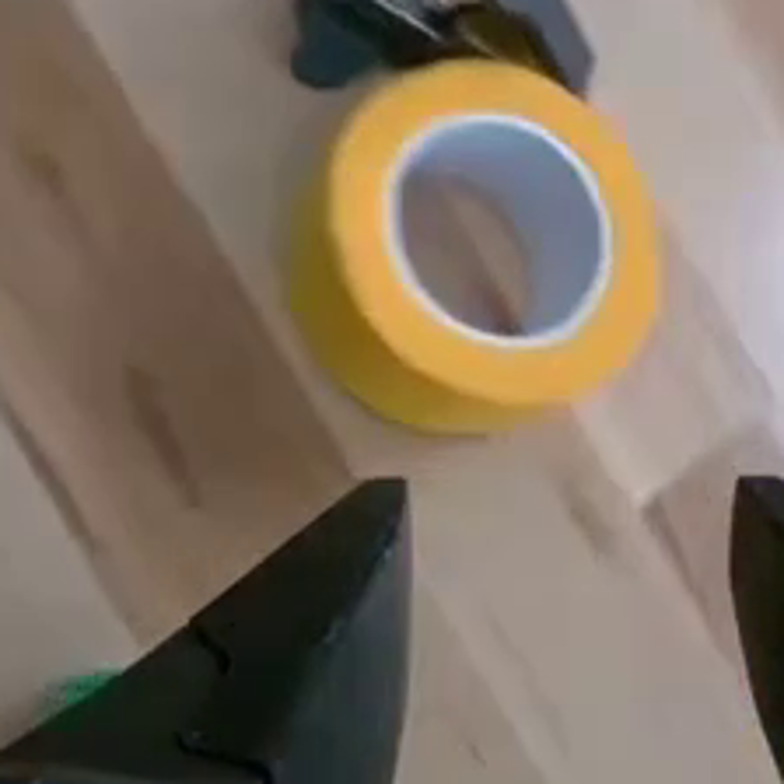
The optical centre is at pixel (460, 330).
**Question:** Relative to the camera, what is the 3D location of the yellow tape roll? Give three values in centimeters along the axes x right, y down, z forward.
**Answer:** (-0.2, -3.5, 19.2)

